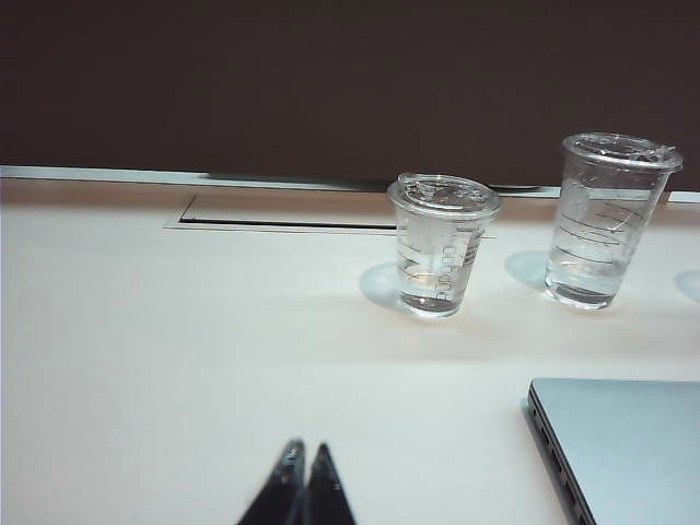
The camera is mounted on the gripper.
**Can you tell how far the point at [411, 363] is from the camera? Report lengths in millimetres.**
391 millimetres.

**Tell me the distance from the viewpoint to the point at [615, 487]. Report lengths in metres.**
0.272 metres.

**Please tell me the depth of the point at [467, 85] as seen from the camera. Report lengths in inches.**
26.7 inches.

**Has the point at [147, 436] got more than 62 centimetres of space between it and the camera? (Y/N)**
N.

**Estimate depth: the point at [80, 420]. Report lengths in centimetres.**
32.0 centimetres.

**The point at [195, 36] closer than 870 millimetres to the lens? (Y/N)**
Y.

